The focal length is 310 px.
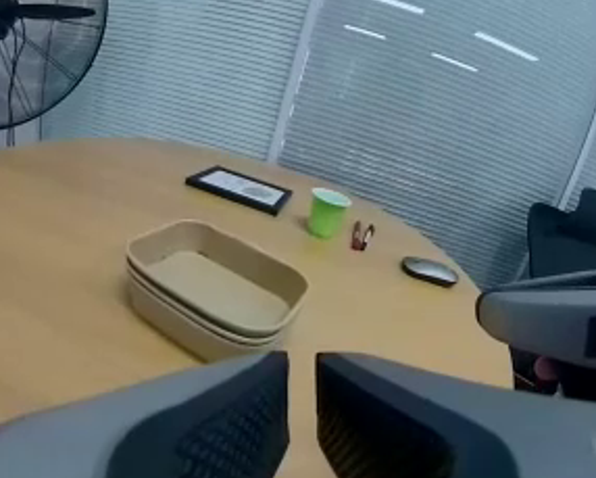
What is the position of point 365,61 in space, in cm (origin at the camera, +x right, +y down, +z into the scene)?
(21.3, -54.9, 87.5)

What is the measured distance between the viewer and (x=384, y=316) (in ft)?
1.331

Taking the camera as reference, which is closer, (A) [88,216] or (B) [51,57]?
(A) [88,216]

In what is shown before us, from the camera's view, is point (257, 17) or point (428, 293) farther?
point (257, 17)

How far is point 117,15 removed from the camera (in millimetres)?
884

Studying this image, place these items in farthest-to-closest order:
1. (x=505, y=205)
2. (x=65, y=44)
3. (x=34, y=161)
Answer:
1. (x=505, y=205)
2. (x=65, y=44)
3. (x=34, y=161)

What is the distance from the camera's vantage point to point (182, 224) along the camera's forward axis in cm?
34.3

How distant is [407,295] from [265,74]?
0.815 metres

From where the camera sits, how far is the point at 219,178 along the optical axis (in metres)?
0.661

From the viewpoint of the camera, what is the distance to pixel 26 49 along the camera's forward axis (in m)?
0.713

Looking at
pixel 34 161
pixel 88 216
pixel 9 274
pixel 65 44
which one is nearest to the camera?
pixel 9 274

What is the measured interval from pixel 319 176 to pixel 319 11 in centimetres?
53.6

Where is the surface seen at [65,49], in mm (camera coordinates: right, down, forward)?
(-752, -591, 763)

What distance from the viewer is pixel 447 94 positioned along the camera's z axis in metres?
0.883

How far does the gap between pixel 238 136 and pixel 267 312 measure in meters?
0.838

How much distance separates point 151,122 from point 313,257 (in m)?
0.899

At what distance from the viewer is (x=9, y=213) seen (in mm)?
326

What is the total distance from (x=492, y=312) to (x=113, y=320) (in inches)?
11.57

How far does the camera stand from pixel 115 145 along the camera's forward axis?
26.75 inches

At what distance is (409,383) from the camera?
0.269 feet

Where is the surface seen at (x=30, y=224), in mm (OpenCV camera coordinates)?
(-338, -11, 328)

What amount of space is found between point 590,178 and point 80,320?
1476mm

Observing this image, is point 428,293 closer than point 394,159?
Yes
